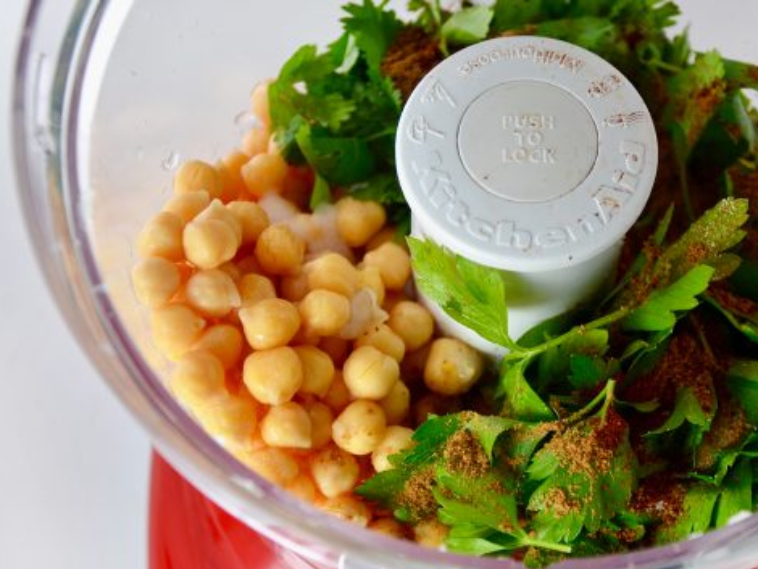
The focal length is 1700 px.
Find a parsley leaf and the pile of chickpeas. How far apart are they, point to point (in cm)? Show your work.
Parsley leaf: at (579, 477), depth ≈ 31.7 cm
Pile of chickpeas: at (294, 326), depth ≈ 34.3 cm
Offset in the image plane ≈ 6.2 cm
Depth offset = 34.3 - 31.7 = 2.6 cm
Total distance = sqrt(offset in the image plane^2 + depth offset^2) = sqrt(6.2^2 + 2.6^2) = 6.7 cm
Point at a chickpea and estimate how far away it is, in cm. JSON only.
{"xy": [228, 419], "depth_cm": 33.1}
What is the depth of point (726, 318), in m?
0.346
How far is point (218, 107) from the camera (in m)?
0.393
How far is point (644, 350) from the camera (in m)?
0.332
